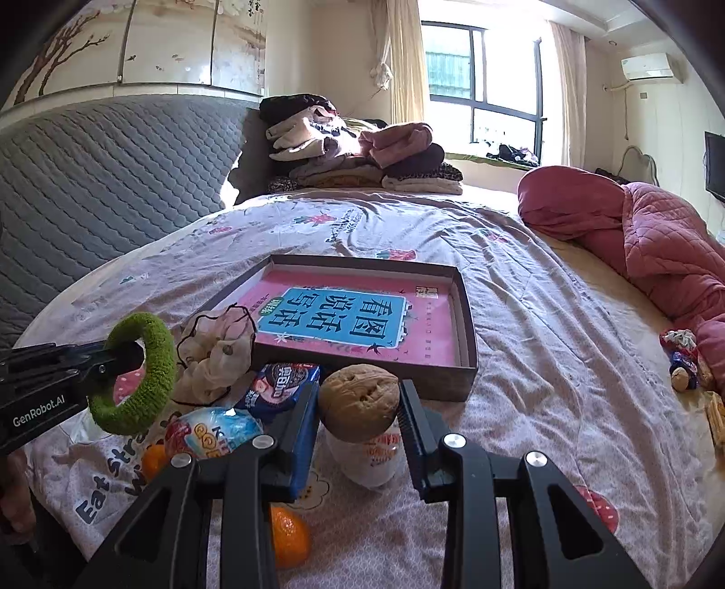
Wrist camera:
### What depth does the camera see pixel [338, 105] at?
219.2 centimeters

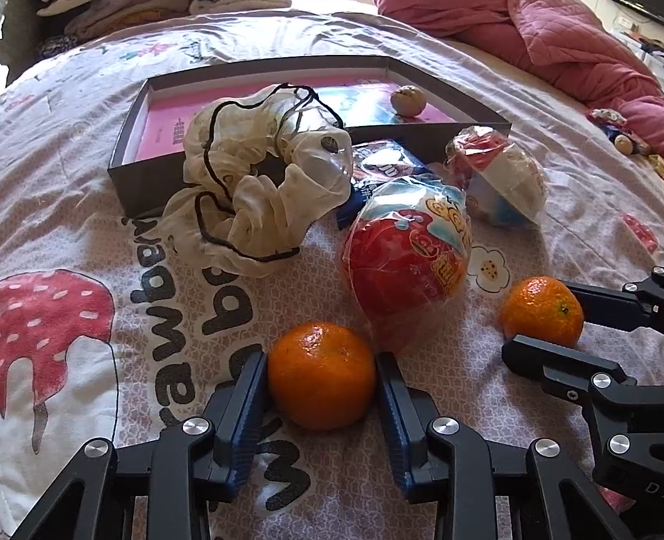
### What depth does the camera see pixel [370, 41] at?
53.8 centimeters

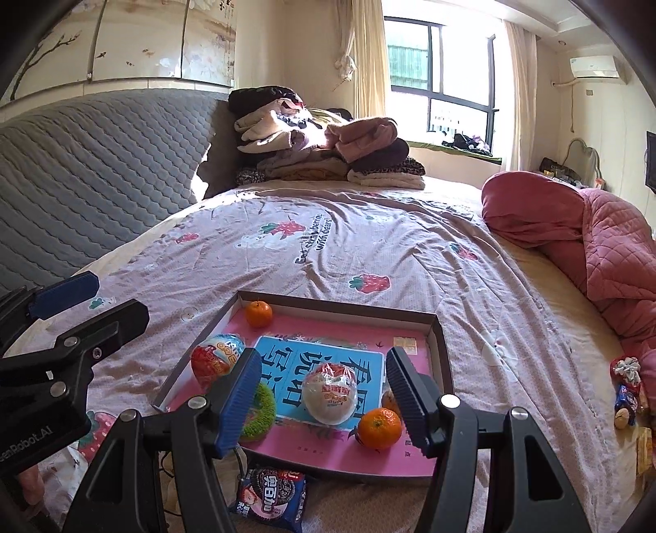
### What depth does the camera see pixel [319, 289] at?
43.1 centimeters

